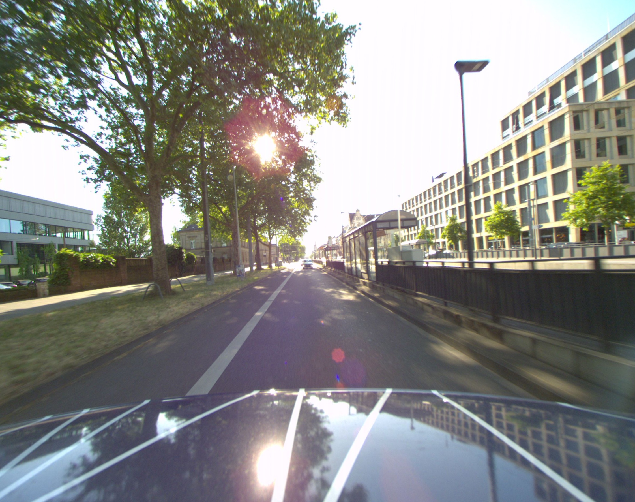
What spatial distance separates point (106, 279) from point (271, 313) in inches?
731

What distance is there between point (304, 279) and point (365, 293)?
919 cm

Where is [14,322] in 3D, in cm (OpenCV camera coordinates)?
(-991, 233, 773)

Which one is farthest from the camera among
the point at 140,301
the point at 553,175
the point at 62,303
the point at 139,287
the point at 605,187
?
the point at 553,175

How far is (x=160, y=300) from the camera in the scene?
10225mm

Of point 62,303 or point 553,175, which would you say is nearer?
point 62,303

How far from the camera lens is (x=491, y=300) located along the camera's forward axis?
4157 mm

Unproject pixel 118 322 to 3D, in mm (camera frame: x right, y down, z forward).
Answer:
(-5496, 1989, 6720)

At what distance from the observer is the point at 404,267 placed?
7677mm

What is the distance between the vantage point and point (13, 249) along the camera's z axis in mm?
41137

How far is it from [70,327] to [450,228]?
5537cm

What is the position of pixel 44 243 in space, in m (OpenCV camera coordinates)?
(-52.54, -1.32, 46.31)

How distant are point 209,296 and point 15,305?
10062mm

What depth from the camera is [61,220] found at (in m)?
50.4

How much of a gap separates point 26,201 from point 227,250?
1429 inches

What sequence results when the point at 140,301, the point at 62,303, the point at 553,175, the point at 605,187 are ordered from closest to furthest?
the point at 140,301 → the point at 62,303 → the point at 605,187 → the point at 553,175

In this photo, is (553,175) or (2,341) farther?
(553,175)

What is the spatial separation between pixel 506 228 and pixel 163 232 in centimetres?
4367

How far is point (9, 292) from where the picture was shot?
40.9 ft

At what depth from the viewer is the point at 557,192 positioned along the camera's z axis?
3863 cm

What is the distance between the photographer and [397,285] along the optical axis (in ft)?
27.2

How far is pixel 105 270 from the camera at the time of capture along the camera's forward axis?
61.9ft

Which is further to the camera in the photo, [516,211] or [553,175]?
[516,211]
